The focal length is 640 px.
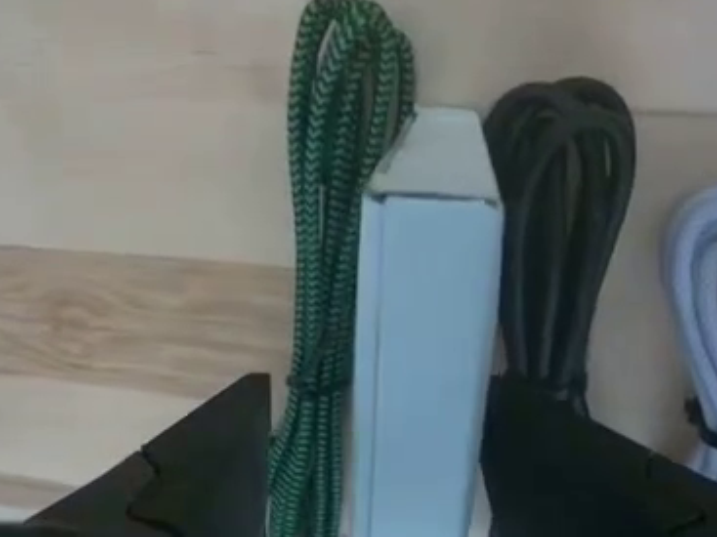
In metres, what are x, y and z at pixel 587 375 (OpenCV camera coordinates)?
(0.055, 0.026, 0.156)

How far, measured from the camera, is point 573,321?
0.147 metres

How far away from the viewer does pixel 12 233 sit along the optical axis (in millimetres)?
187

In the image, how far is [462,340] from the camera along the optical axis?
0.080 metres

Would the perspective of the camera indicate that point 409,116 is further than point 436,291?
Yes

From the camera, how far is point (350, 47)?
137 mm

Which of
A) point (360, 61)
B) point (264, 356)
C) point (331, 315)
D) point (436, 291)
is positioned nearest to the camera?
point (436, 291)

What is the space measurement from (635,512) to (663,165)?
0.103 metres

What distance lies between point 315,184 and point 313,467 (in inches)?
3.21

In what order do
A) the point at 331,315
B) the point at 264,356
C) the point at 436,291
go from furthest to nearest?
the point at 264,356 → the point at 331,315 → the point at 436,291

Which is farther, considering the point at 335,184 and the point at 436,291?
the point at 335,184

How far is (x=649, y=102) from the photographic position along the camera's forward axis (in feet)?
0.468

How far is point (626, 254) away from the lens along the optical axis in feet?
0.507

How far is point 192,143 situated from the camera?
0.544 feet

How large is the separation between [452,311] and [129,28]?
0.125m

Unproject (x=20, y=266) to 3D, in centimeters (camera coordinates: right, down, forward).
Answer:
(-10.5, -0.1, 19.0)

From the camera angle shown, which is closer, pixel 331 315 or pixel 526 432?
pixel 526 432

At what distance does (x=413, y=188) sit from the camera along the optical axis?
0.256 ft

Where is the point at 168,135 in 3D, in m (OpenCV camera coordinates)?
(-0.050, -0.035, 0.166)

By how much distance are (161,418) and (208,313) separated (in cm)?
4.4

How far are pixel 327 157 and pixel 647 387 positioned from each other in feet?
0.328

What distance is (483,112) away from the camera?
0.150 m

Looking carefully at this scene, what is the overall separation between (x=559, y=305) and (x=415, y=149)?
0.061 metres
